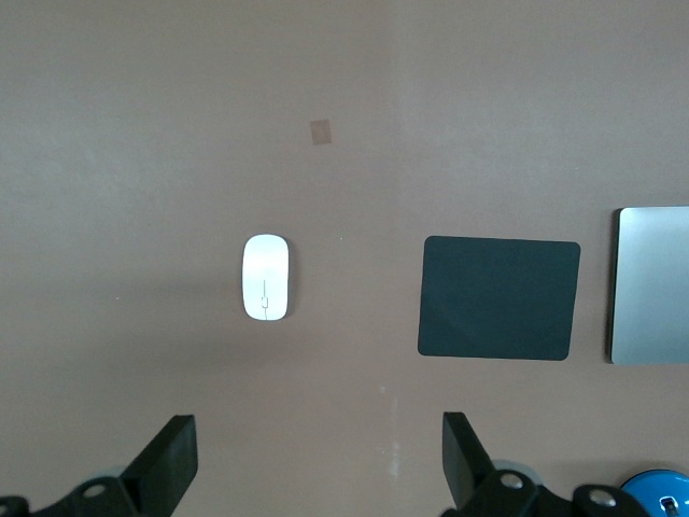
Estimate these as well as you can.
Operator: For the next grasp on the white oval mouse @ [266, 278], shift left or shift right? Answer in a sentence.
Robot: To grasp the white oval mouse @ [266, 278], the jaws have to slide left.
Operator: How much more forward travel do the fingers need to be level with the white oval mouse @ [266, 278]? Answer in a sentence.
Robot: The gripper's remaining advance to be level with the white oval mouse @ [266, 278] is 373 millimeters.
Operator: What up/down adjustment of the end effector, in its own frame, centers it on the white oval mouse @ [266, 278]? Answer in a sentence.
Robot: Measured in the wrist cam image, the white oval mouse @ [266, 278]'s vertical distance from the end effector's aim line is 10 millimeters up.
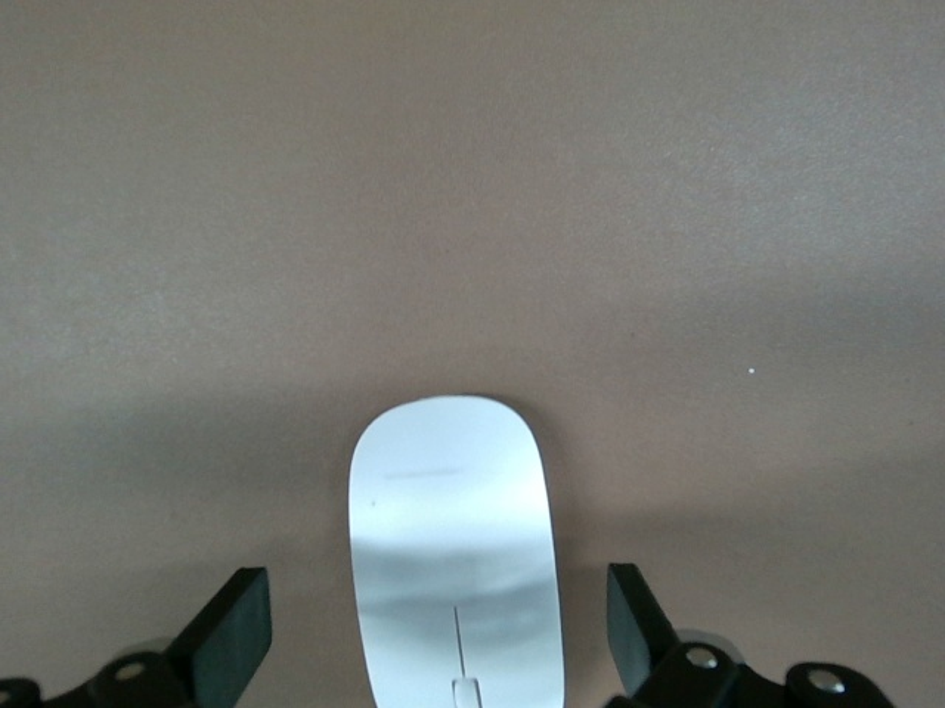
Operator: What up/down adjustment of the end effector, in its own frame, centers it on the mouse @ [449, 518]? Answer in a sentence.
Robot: Measured in the wrist cam image, the mouse @ [449, 518]'s vertical distance from the end effector's aim line is 17 millimeters up.
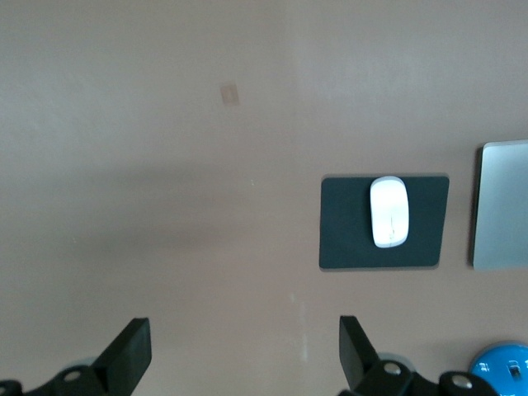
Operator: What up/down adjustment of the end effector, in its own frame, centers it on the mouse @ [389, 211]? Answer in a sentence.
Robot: Measured in the wrist cam image, the mouse @ [389, 211]'s vertical distance from the end effector's aim line is 17 millimeters up.
